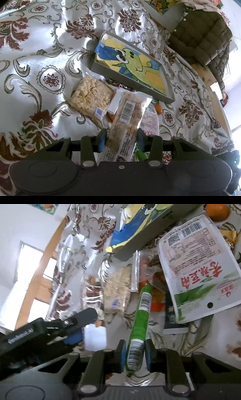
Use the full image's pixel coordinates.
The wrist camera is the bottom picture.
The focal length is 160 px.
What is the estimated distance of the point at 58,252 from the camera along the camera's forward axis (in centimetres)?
76.9

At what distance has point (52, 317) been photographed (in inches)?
17.50

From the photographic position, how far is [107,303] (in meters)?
0.304

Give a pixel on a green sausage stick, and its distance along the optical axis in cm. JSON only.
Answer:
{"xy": [141, 319], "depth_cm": 14.2}

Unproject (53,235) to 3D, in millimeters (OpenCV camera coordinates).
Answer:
(-403, -397, 814)

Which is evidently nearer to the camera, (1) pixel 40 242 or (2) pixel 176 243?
(2) pixel 176 243

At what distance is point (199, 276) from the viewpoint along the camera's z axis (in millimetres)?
168

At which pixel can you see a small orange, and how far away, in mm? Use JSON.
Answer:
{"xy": [217, 211], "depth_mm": 162}

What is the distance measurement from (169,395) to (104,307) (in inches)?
10.35

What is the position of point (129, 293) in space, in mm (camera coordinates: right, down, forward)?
(16, -16, 281)

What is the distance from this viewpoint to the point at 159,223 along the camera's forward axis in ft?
0.869

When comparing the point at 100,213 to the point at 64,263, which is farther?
the point at 64,263

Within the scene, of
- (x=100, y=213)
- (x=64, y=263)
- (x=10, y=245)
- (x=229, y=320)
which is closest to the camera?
(x=229, y=320)

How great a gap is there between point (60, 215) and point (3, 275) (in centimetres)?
140.0

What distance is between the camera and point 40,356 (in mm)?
191

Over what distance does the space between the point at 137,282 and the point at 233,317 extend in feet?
0.542

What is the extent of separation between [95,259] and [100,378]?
47.8 cm

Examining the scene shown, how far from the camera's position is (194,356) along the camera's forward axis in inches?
3.07

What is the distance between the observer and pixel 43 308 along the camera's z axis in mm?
645
